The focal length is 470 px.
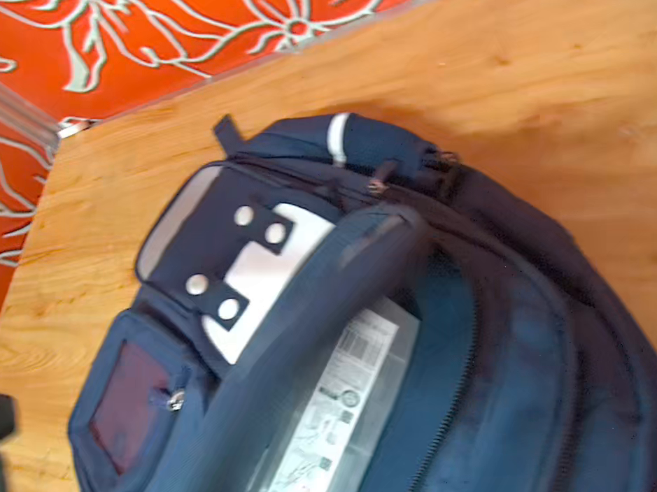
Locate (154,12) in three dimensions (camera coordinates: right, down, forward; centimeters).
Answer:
(-20.4, -25.7, 58.3)

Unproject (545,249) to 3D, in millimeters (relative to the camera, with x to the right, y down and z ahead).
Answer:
(117, 2, 250)

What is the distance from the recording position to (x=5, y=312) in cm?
69.3

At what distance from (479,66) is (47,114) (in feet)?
2.336

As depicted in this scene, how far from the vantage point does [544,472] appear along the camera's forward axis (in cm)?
18.0

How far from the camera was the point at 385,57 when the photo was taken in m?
0.469

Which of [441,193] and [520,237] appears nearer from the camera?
[520,237]

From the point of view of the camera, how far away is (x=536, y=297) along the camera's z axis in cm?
21.0

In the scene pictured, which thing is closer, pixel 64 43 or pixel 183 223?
pixel 183 223

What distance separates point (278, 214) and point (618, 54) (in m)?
0.268

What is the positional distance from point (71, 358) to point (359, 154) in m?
0.429

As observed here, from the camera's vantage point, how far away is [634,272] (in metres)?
0.280

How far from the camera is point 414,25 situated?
1.520 ft

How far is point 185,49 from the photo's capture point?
0.627 m

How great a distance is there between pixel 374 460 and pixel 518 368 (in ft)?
0.255

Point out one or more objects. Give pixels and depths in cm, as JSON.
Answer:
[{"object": "printed label", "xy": [333, 427], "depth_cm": 22.2}]

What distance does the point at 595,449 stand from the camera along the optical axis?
0.603 feet

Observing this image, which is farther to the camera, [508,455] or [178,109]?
[178,109]
